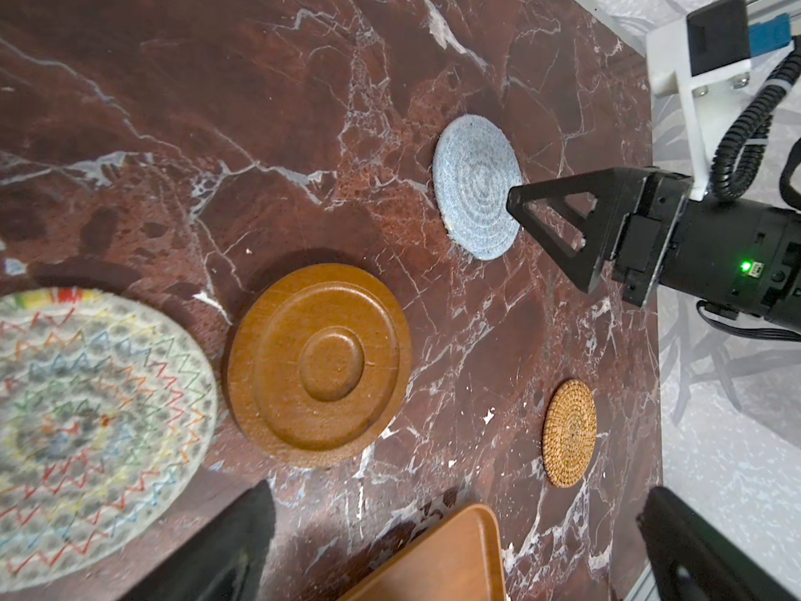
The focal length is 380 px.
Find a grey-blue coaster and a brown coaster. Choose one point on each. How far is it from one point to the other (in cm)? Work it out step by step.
Grey-blue coaster: at (475, 166), depth ≈ 30.9 cm
Brown coaster: at (320, 364), depth ≈ 22.3 cm
Offset in the image plane ≈ 16.4 cm
Depth offset = 30.9 - 22.3 = 8.6 cm
Total distance = √(offset in the image plane² + depth offset²) = √(16.4² + 8.6²) = 18.5 cm
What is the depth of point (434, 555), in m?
0.283
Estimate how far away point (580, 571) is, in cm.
43.6
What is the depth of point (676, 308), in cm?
65.2
